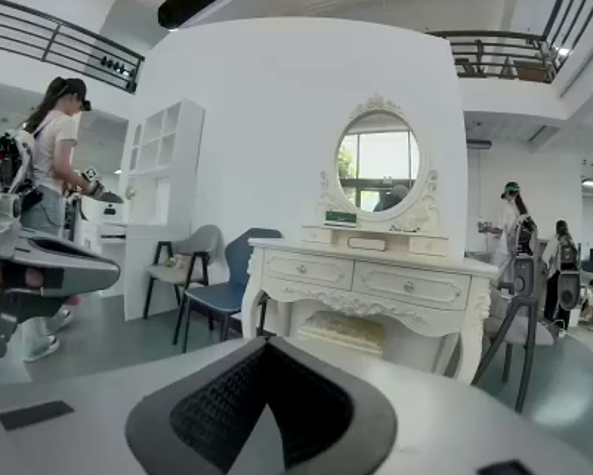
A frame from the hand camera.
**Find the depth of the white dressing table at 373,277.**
27.4 inches.

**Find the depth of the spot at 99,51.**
62.8 inches.

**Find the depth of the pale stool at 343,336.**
29.7 inches.

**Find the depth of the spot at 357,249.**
28.8 inches.

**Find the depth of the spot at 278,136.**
47.0 inches.

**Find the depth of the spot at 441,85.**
32.7 inches.

